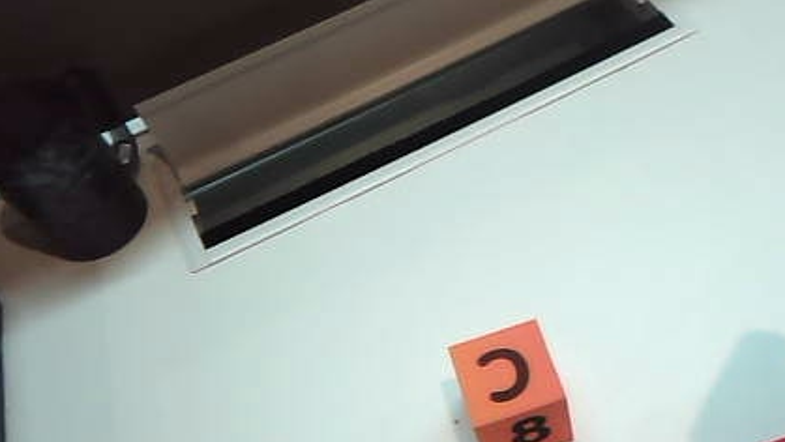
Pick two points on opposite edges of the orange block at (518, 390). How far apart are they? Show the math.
Physical size ≈ 4.7 cm
Edge pixels: (468, 407), (557, 378)
Apparent size = sqrt((557 - 468)^2 + (407 - 378)^2) = 94 px
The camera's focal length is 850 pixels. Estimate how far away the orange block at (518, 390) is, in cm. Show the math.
Depth = focal length * physical size / apparent size = 850 * 4.7 / 94 = 42.5 cm
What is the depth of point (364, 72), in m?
0.647
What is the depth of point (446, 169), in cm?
59.0
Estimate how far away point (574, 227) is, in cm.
54.4
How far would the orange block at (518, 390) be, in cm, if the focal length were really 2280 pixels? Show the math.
Depth = focal length * physical size / apparent size = 2280 * 4.7 / 94 = 114.0 cm
